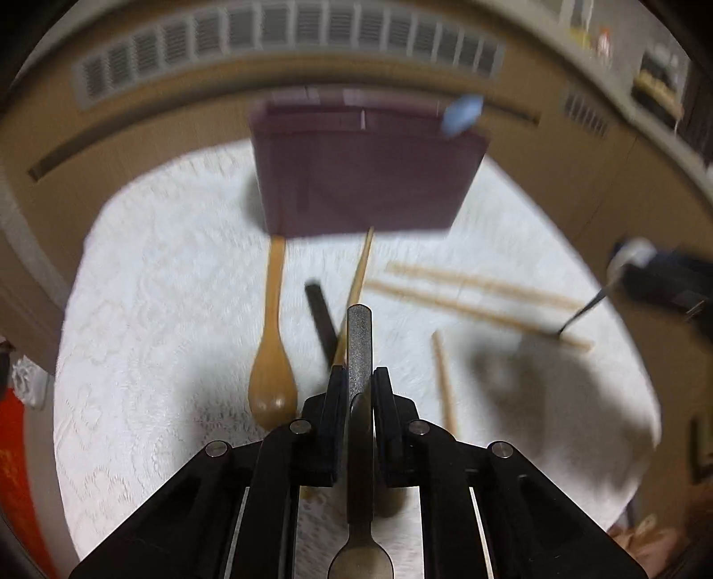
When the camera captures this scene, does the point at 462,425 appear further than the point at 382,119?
No

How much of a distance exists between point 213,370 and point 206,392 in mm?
16

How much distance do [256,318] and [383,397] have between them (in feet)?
0.38

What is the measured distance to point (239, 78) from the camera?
217 mm

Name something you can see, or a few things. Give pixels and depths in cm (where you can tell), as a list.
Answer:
- dark spoon handle (321,316): 18.6 cm
- grey metal spoon (359,352)
- wooden spoon (272,356): 16.2 cm

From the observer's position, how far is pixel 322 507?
11.8 centimetres

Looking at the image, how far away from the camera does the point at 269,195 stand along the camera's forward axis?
183 millimetres

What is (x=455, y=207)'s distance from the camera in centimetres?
22.9

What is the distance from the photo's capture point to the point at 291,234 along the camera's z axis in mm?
216

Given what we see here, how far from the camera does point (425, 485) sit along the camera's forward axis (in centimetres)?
5.9

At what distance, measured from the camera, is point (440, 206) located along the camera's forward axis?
0.22 meters

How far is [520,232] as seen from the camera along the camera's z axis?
282 mm

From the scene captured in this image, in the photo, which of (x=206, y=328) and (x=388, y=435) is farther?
(x=206, y=328)

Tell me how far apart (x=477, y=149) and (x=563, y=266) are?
0.644 feet

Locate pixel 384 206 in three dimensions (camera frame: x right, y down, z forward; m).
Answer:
(0.021, -0.076, 0.212)

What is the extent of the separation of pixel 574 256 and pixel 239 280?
1.287ft

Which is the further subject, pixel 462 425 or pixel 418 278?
pixel 418 278

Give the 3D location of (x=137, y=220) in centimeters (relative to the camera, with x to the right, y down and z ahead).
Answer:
(-24.4, -8.9, 22.1)
